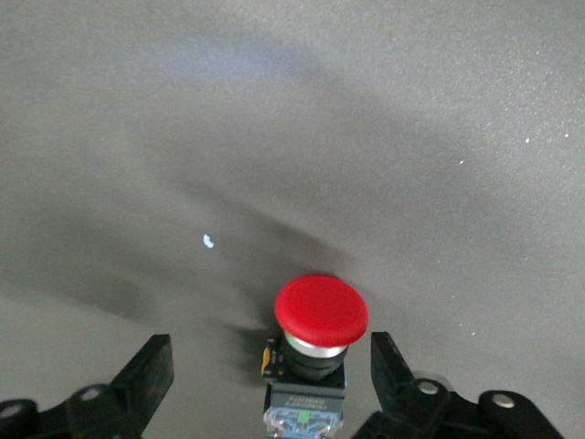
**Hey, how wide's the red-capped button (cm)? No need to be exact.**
4

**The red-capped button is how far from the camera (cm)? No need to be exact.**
14

